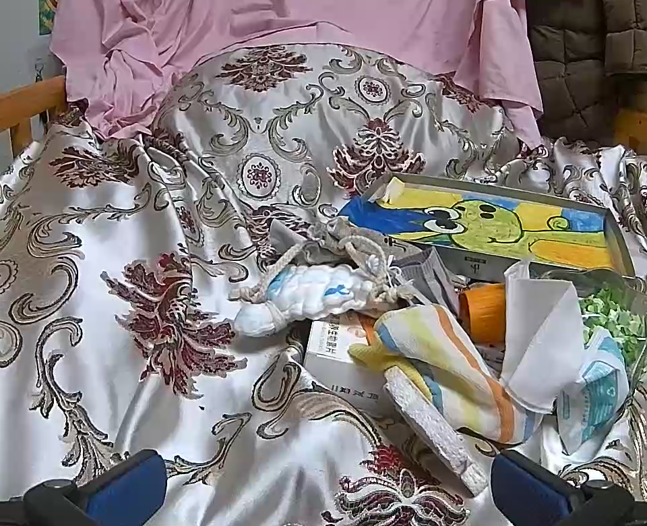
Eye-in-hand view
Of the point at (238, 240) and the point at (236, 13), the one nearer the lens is the point at (238, 240).
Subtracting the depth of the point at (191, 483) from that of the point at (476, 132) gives 23.8 inches.
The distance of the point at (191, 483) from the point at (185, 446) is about 1.5 inches.
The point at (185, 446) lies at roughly 10.7 inches from the camera.
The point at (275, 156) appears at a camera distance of 28.9 inches.
